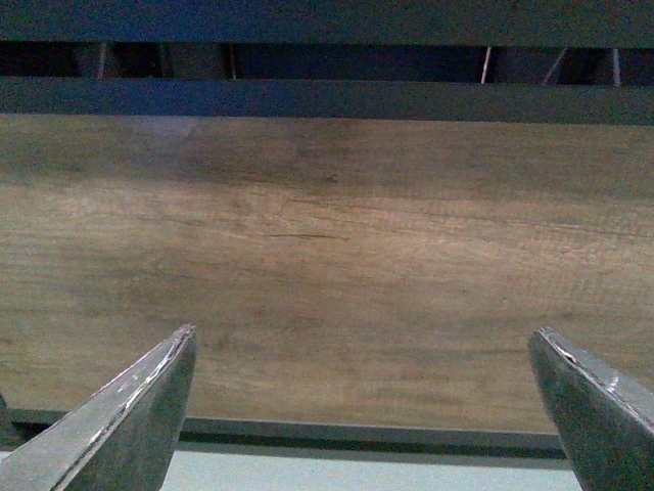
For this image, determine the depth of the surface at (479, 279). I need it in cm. 41.0 centimeters.
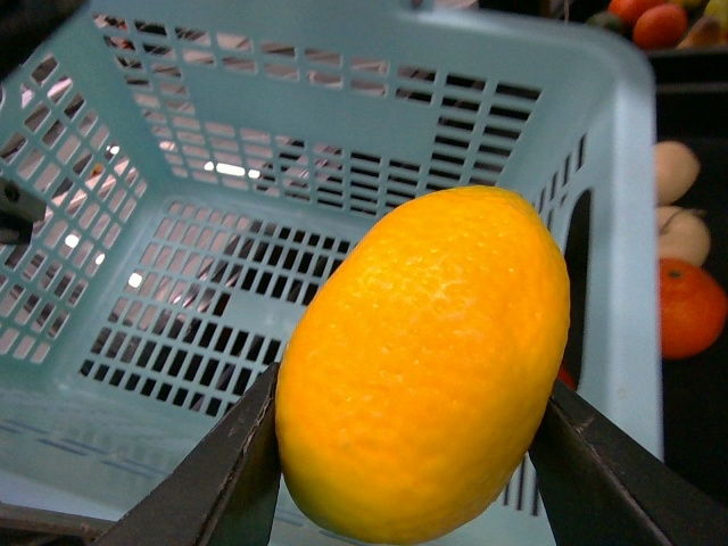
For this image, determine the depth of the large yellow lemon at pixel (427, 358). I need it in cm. 6.9 centimeters.
